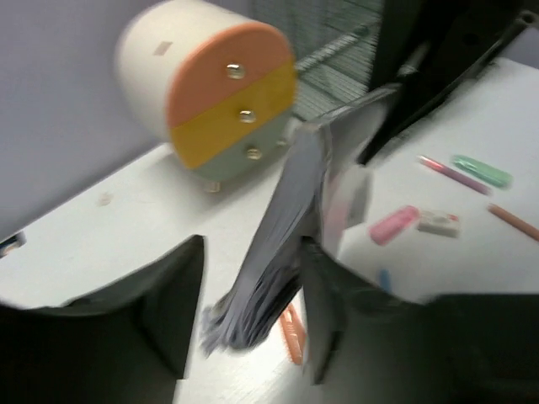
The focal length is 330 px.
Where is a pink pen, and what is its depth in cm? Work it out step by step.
Position in the image: (476, 185)
Edges: (419, 157), (489, 192)
Size in the image = √((489 - 419)² + (192 - 157)²) = 78 px
Actual size ≈ 12.1 cm
Distance = focal length × actual size / size in the image = 330 × 12.1 / 78 = 51.2 cm
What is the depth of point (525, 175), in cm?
52.6
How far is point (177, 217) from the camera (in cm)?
57.1
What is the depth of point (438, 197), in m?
0.523
